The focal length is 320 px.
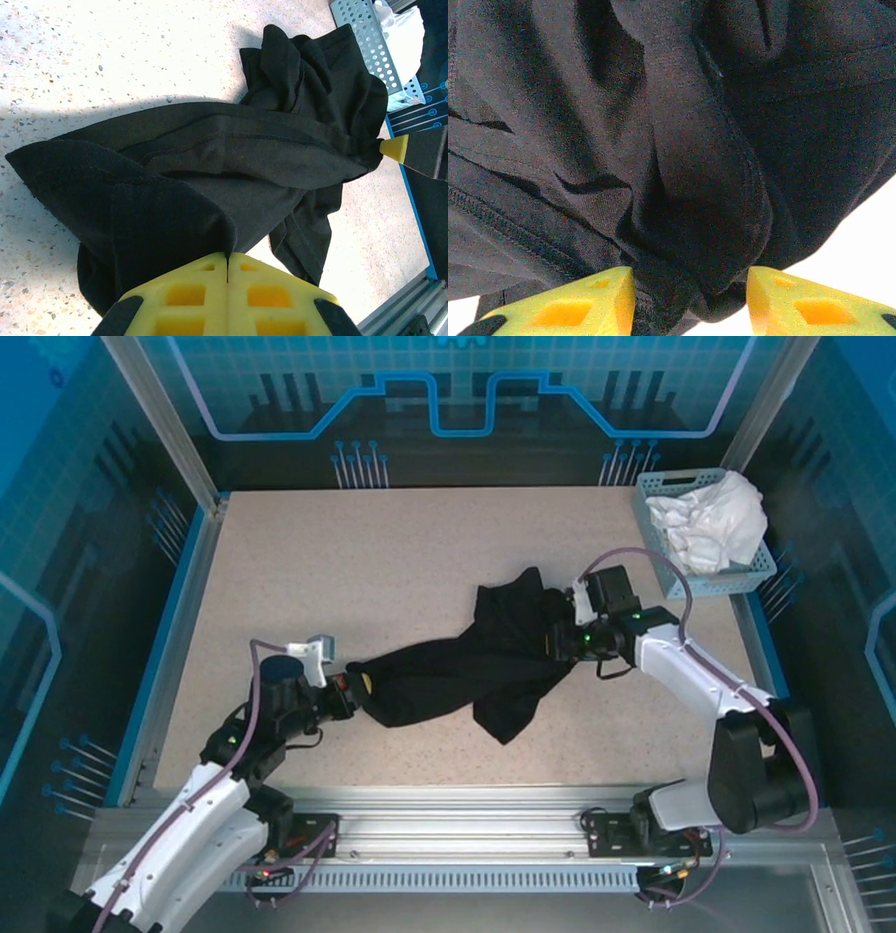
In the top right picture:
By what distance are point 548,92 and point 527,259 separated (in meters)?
0.068

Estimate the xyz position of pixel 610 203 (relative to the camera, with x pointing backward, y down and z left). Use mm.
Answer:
(-127, 14, 24)

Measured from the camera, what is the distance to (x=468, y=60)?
0.384ft

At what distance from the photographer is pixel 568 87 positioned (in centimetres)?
11.6

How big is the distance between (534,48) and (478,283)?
0.154 m

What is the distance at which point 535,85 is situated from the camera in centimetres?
11.7

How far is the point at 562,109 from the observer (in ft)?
0.391

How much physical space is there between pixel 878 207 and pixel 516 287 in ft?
0.704

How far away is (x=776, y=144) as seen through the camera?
0.129 meters

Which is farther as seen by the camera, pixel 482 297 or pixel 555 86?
pixel 482 297

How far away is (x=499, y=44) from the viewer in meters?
0.113

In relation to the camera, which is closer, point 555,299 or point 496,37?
point 555,299

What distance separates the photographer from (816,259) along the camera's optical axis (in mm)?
160

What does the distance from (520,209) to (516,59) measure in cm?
6.3

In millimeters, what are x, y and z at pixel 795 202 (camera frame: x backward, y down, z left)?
(-130, 15, -52)

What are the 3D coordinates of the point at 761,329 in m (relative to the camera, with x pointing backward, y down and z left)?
(-0.077, 0.040, -0.022)

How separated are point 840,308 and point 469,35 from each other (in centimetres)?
14.2

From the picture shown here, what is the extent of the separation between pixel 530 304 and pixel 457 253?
125 millimetres

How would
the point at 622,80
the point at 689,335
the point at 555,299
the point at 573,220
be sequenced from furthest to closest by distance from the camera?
the point at 689,335 → the point at 573,220 → the point at 622,80 → the point at 555,299

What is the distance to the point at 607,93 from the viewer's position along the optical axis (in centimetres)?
11.2

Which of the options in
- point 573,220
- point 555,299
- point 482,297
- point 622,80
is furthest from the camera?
point 482,297

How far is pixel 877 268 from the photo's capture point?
5.96 inches

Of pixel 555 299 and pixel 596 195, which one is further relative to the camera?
pixel 596 195
